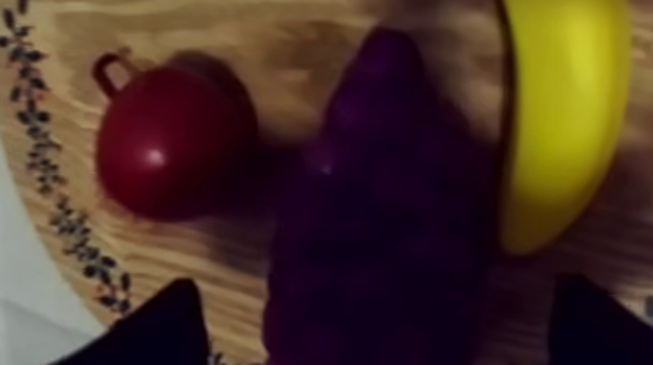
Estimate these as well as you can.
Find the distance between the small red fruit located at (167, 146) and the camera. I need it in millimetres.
roughly 159 mm
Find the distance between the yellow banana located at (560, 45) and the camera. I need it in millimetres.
roughly 128 mm
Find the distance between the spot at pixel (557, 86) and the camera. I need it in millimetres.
roughly 132 mm
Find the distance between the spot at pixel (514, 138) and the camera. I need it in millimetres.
roughly 144 mm
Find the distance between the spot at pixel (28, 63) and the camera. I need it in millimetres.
roughly 214 mm
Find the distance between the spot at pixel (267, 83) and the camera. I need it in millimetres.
roughly 190 mm
